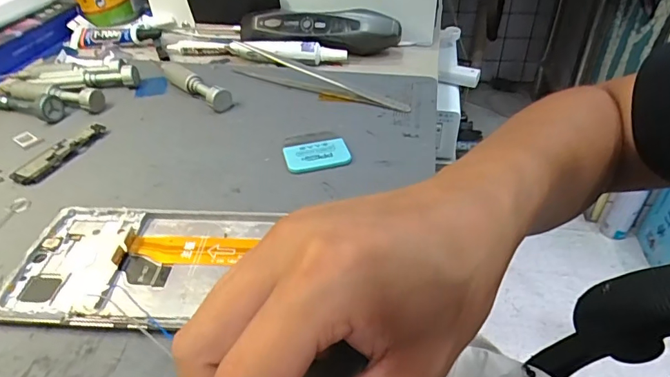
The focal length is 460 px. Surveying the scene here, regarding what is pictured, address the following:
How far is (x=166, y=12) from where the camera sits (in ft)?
1.561

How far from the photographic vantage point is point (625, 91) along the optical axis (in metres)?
0.297

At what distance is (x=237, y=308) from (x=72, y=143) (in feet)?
0.773

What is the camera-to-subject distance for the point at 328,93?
14.10 inches

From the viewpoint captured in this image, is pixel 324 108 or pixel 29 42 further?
pixel 29 42

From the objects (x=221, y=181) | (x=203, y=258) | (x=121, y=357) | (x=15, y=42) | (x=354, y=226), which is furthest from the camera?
(x=15, y=42)

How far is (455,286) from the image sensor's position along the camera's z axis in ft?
0.463

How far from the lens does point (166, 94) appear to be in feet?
1.215

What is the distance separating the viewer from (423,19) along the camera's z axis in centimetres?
47.2

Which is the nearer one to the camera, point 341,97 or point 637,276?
point 341,97

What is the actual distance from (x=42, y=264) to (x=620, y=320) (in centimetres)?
48.0

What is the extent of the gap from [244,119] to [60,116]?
0.445 ft

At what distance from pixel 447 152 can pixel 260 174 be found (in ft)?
2.102

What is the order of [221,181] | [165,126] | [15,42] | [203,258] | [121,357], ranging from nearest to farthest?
[121,357] → [203,258] → [221,181] → [165,126] → [15,42]

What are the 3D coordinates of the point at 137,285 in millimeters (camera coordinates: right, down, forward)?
(-93, 46, 217)

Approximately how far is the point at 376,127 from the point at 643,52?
1128mm

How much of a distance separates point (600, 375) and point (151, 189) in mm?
501

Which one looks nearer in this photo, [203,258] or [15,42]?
[203,258]

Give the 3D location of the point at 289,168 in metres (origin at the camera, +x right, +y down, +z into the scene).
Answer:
(-0.028, -0.012, 0.287)

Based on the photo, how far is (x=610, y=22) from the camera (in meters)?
1.325

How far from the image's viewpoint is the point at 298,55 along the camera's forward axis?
1.328 feet

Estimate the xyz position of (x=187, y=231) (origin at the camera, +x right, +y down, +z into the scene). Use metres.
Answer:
(-0.078, 0.023, 0.245)

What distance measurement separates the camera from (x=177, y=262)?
229 mm
